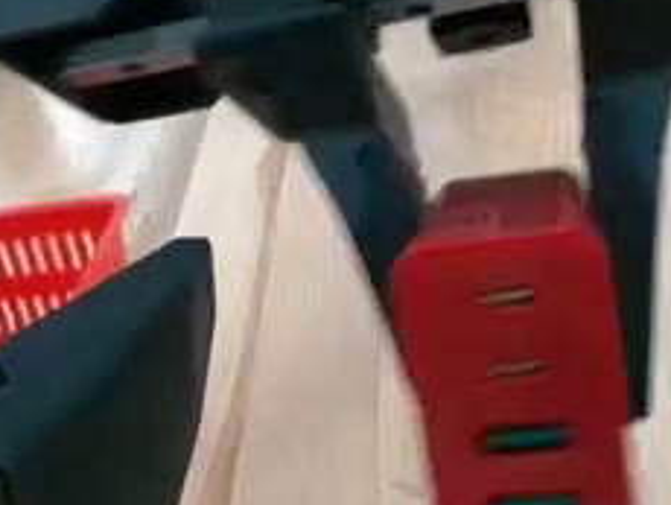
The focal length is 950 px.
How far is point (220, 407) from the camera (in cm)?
32.5
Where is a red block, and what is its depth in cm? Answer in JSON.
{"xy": [520, 357], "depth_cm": 12.1}
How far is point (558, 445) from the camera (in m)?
0.121
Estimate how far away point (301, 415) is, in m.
0.315
